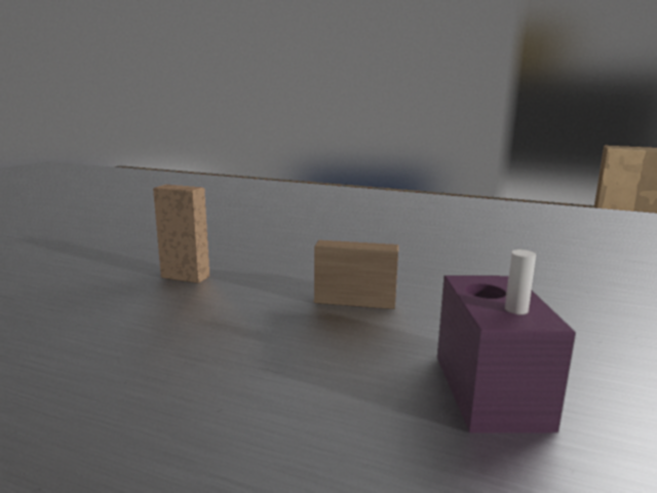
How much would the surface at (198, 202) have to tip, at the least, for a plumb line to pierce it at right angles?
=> Around 90°
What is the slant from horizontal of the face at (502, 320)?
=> Around 0°
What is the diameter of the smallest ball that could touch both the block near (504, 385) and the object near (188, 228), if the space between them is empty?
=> Around 18.8cm
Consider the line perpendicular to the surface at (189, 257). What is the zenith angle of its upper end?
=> Around 90°
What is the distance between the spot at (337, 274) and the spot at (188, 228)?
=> Around 11.6cm
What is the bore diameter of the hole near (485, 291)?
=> Around 1.9cm
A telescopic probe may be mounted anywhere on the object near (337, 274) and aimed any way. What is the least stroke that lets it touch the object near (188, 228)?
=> Around 9.1cm
